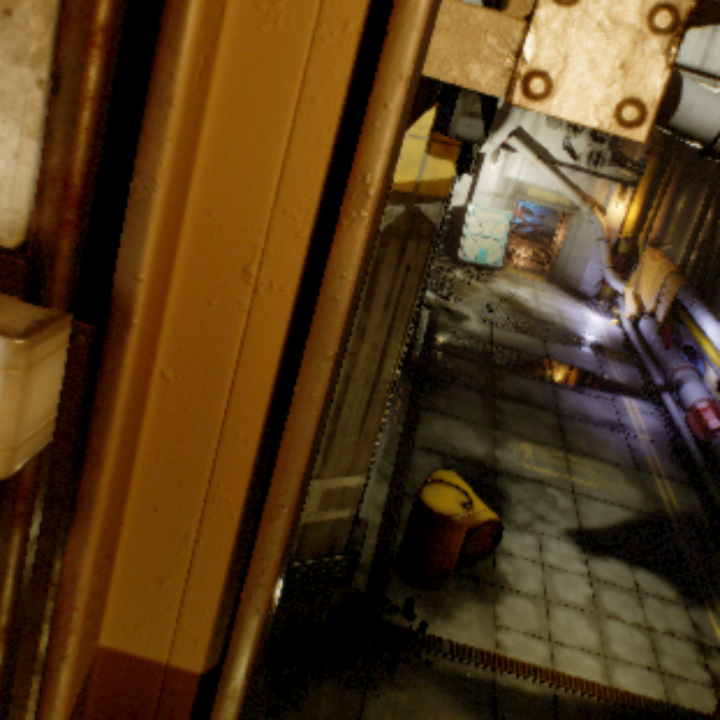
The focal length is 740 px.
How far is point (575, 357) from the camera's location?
63.8 ft

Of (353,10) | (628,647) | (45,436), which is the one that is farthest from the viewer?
(628,647)

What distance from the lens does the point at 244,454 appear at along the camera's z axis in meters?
1.97

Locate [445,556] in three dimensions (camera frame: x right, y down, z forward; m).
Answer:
(1.19, 2.50, 10.21)

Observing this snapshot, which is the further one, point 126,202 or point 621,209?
point 621,209

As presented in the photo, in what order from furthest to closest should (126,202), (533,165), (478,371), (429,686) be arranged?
1. (533,165)
2. (478,371)
3. (429,686)
4. (126,202)

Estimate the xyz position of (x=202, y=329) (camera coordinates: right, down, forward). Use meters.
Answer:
(-0.37, -0.09, 1.85)

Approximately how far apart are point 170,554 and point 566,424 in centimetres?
1454

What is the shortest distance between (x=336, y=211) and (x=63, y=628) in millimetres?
1234

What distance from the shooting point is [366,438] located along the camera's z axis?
8.46m

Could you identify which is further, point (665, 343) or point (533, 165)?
point (533, 165)

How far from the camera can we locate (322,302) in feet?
5.21

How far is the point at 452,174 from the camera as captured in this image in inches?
283

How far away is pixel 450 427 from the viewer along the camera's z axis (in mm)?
14531

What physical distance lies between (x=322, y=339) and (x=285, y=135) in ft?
1.51

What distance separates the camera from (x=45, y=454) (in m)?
1.92

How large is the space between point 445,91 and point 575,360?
13.9 metres

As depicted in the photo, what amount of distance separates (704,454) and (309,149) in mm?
16374

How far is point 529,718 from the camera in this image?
8973 mm

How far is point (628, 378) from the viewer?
1903 cm

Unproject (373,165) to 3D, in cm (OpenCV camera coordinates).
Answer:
(3, -40, 145)

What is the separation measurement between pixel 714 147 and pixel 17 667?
6.13 meters

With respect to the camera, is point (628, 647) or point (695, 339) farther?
point (695, 339)
